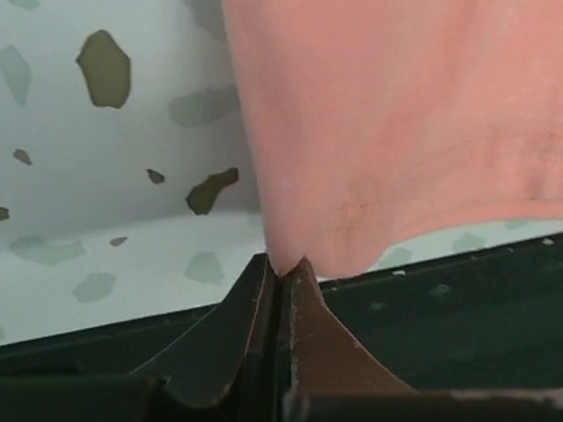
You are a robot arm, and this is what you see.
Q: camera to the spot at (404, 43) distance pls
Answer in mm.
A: Approx. 136 millimetres
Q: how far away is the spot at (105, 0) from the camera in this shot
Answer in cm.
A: Approx. 12.6 centimetres
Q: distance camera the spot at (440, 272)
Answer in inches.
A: Approx. 8.4 inches
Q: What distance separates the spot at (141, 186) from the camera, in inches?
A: Approx. 6.3 inches
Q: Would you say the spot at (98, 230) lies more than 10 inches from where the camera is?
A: Nope
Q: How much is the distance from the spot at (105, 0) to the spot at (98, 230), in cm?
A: Approx. 6.8 centimetres
